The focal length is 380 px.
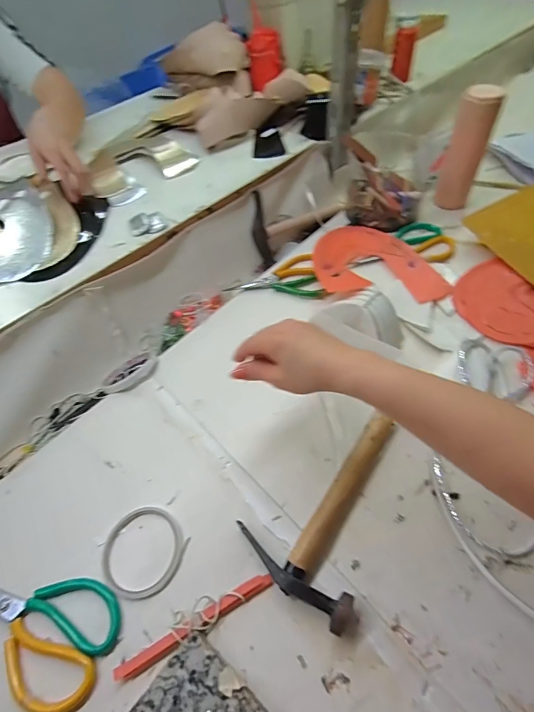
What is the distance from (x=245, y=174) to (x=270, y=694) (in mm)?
718

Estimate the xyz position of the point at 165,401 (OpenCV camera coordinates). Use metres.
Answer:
(-0.143, 0.064, 0.538)

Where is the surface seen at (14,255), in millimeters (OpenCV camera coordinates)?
(-388, -154, 586)

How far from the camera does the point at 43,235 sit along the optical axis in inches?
23.72

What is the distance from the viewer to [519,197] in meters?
0.676

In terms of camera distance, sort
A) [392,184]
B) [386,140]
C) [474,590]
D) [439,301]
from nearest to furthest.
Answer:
1. [474,590]
2. [439,301]
3. [392,184]
4. [386,140]

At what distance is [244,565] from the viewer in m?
0.406

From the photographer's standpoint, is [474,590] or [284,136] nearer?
[474,590]

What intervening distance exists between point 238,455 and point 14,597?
0.275 meters

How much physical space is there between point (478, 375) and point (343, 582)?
0.995ft

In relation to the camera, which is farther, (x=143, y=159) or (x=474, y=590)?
(x=143, y=159)

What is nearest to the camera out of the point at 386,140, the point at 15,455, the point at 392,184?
the point at 15,455

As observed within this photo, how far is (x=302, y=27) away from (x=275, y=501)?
1043 millimetres

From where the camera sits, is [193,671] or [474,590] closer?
[193,671]

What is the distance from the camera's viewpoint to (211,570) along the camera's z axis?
407 millimetres

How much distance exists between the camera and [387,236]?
691 mm

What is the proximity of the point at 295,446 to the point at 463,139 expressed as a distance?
608mm

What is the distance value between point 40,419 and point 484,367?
0.628m

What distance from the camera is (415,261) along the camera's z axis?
2.136ft

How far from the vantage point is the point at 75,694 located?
34.7 centimetres

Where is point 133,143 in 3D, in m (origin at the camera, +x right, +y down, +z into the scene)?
(-0.282, -0.449, 0.805)

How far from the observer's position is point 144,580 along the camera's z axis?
1.326 ft

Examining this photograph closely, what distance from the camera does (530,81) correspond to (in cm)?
119.2
